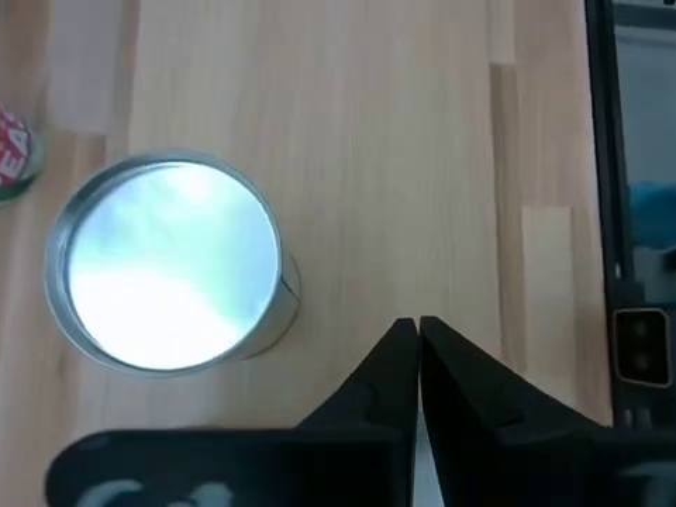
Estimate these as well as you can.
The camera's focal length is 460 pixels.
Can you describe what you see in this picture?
A can with a shiny, reflective top stands on a light wooden surface, with part of a red-labelled container at the left edge, black gripper fingers at the bottom and a dark-framed object holding something blue on the right.

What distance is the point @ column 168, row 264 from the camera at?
13.8 cm

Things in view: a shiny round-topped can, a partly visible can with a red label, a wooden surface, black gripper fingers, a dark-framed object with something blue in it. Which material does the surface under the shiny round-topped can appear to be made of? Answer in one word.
Wood

